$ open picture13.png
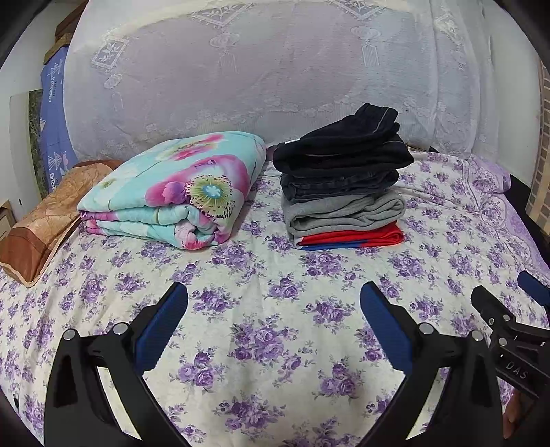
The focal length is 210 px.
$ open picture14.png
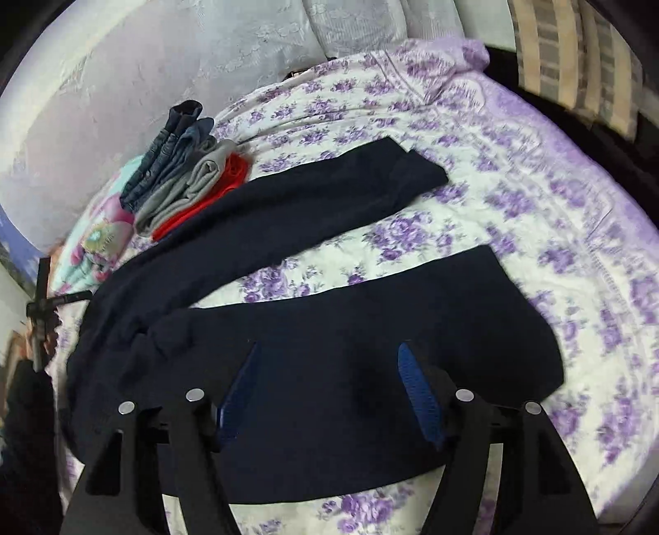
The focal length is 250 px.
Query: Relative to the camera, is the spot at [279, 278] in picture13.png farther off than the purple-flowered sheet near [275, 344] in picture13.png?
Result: yes
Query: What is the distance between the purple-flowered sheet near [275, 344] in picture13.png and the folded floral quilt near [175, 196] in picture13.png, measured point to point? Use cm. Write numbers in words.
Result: twenty-eight centimetres
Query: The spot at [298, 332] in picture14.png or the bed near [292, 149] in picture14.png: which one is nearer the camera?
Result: the spot at [298, 332] in picture14.png
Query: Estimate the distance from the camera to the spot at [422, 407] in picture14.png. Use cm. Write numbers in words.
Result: eight centimetres
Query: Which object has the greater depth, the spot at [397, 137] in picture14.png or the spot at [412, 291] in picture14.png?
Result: the spot at [397, 137] in picture14.png
